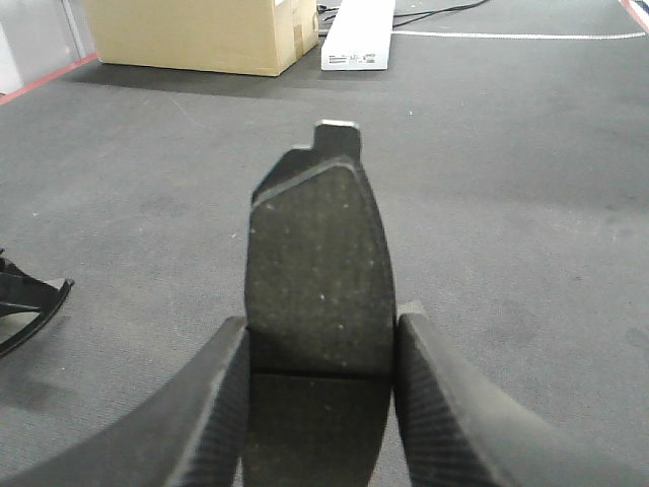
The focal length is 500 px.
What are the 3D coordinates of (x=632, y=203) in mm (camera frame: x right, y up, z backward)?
(377, 28, -613)

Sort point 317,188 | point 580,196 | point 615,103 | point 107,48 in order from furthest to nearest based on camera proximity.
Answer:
point 107,48 > point 615,103 > point 580,196 > point 317,188

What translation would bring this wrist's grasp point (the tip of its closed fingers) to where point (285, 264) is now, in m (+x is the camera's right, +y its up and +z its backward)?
(-0.009, 0.021, -0.003)

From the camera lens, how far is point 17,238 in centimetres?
61.9

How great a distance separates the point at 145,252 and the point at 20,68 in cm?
80.7

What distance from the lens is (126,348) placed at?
464 millimetres

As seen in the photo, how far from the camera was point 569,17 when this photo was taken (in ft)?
4.143

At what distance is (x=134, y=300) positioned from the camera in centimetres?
51.6

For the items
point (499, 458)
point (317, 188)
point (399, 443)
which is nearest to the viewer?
point (499, 458)

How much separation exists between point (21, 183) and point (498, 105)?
29.28 inches

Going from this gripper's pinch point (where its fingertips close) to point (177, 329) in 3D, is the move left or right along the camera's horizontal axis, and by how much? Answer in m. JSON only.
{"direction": "left", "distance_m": 0.139}

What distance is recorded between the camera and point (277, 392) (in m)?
0.129

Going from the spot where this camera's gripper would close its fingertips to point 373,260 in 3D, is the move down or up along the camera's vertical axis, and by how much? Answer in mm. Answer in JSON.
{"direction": "up", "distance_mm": 22}

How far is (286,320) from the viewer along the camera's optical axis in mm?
129

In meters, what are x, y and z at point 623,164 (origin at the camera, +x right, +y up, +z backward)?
(0.411, 0.085, -0.687)

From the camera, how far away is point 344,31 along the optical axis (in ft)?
3.699

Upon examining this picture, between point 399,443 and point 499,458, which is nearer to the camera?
point 499,458

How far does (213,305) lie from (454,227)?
28.3 centimetres

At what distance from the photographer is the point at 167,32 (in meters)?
1.075

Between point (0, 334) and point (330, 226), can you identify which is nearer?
point (330, 226)

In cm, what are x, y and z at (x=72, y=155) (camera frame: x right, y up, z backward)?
(-39.8, 11.3, -80.0)

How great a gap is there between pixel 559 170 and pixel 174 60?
0.830 metres

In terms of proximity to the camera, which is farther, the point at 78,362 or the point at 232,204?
the point at 232,204

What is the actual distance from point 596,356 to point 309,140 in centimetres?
51.8

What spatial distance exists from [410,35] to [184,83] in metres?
0.526

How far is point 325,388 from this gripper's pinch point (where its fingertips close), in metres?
0.015

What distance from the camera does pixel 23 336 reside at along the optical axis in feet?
1.569
